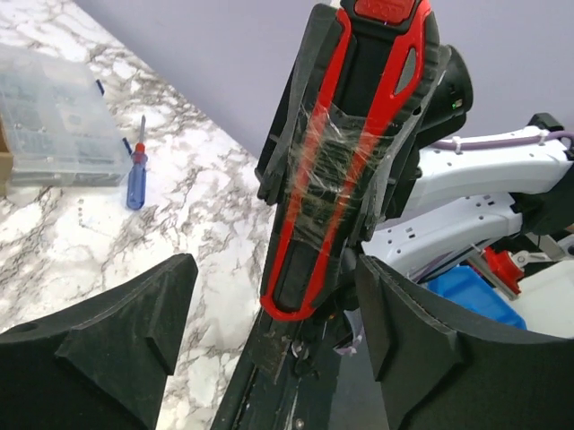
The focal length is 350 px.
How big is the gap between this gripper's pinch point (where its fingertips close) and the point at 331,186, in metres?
0.041

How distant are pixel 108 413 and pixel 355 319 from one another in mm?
589

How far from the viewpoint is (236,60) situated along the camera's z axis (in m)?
0.691

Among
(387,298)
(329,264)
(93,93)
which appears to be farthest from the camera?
(93,93)

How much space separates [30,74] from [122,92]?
169mm

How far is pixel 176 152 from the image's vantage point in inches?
23.73

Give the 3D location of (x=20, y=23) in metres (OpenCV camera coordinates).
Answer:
(-0.426, -0.309, 0.550)

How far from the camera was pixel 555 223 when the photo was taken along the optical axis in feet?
1.348

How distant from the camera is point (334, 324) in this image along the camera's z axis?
591 millimetres

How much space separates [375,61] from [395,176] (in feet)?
0.306

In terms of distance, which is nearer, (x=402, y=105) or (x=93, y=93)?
(x=402, y=105)

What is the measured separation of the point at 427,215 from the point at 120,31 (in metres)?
0.695

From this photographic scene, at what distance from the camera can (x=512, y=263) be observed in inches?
50.91

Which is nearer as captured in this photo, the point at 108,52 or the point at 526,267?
the point at 108,52

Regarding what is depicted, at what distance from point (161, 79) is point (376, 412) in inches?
28.46

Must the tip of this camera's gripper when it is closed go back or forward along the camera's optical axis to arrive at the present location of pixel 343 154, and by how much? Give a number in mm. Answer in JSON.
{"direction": "back", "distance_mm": 18}

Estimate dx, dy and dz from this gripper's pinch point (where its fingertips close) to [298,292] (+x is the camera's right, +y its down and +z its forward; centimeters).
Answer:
(1.0, 1.4, 1.0)

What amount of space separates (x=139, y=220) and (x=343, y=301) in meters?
0.298

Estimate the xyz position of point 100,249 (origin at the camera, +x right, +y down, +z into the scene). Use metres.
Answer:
(-0.224, 0.035, 0.411)

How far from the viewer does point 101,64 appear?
61.9 cm

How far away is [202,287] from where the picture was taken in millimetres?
472

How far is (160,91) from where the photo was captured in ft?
2.243

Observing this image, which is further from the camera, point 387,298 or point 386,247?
point 386,247

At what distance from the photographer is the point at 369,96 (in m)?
0.123

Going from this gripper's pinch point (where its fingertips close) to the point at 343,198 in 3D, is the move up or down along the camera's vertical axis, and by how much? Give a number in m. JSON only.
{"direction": "up", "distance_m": 0.027}

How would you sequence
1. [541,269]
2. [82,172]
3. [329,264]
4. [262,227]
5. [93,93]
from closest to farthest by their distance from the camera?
[329,264] < [82,172] < [93,93] < [262,227] < [541,269]

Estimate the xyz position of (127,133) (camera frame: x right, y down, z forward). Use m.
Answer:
(-0.259, -0.138, 0.557)
